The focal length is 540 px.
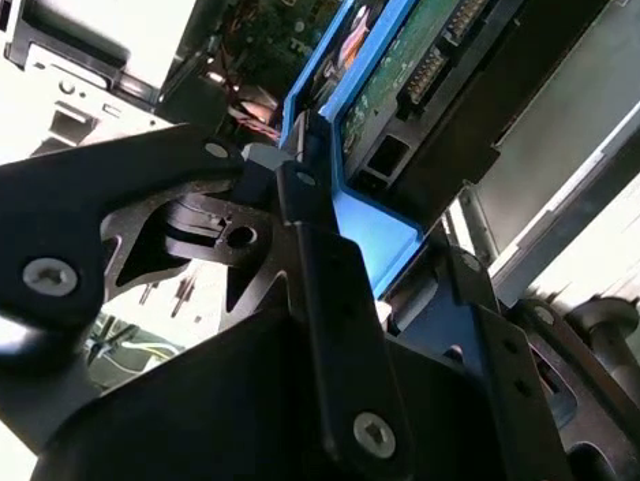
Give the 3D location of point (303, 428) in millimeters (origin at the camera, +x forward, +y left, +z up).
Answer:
(69, 2, -24)

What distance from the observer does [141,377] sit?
0.222 feet

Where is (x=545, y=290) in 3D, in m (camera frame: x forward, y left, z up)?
(0.577, -0.239, -0.053)

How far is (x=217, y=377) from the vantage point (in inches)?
2.84

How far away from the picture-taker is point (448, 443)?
81 mm

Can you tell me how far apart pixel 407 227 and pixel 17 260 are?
0.09 meters

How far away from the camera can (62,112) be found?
446mm

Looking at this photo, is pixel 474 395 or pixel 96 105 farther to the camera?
pixel 96 105

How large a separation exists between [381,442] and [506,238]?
0.31m

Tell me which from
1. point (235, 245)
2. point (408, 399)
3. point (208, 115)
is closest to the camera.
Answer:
point (408, 399)

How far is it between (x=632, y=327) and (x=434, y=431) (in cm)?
59.8

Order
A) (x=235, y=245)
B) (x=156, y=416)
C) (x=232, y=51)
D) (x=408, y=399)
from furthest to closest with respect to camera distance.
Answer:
(x=232, y=51), (x=235, y=245), (x=408, y=399), (x=156, y=416)

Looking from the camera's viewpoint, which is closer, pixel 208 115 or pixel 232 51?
pixel 208 115

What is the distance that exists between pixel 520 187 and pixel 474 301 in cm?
29.3

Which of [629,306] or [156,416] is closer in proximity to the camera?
[156,416]

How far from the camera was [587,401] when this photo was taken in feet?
0.34

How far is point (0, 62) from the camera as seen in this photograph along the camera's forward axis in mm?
288

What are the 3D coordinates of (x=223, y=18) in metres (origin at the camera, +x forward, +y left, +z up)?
(0.408, 0.075, 0.172)

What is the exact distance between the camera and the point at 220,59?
401 millimetres

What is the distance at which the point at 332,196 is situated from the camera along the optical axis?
13.0 cm

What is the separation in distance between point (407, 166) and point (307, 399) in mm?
74

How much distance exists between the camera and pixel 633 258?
0.55m

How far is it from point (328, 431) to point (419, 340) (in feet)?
0.20
